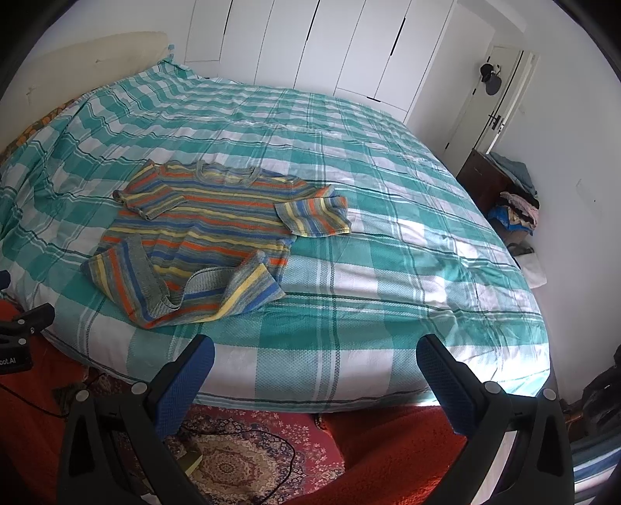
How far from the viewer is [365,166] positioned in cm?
67.7

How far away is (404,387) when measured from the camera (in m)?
0.290

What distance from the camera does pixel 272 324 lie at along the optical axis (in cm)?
30.0

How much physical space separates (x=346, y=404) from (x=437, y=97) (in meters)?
3.191

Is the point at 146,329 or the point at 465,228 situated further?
the point at 465,228

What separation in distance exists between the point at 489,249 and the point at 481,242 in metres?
0.032

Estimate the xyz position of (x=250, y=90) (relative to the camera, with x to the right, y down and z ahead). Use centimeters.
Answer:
(-38.1, -106.3, 111.7)

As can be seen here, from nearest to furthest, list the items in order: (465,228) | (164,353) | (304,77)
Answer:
1. (164,353)
2. (465,228)
3. (304,77)

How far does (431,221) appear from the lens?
573mm

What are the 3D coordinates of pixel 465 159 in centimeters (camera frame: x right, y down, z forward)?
(178.8, -126.8, 220.6)

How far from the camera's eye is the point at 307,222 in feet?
1.470

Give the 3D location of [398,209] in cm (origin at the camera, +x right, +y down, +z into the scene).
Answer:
(21.3, -14.6, 56.4)

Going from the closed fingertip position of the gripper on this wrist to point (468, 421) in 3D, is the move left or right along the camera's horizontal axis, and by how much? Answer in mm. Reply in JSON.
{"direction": "right", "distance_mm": 53}

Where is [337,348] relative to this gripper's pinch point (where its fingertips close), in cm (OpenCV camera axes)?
(2.8, 6.5, 15.9)

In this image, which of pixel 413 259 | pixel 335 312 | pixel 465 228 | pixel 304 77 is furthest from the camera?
pixel 304 77

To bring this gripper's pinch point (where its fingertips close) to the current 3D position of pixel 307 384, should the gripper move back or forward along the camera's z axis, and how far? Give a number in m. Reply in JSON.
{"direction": "forward", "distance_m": 0.134}

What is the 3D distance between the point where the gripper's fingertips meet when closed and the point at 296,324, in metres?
0.184

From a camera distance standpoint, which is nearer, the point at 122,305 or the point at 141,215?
the point at 122,305

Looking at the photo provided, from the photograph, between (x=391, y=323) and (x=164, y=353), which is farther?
(x=391, y=323)

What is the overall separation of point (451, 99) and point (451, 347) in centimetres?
316.1

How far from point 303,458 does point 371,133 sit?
4.192 feet

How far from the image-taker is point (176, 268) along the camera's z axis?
0.308 metres

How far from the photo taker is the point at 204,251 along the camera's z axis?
347 mm

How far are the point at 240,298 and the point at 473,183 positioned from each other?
6.870 feet

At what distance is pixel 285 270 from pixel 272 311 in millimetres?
77

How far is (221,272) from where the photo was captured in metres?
0.321

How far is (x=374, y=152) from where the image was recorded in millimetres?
774
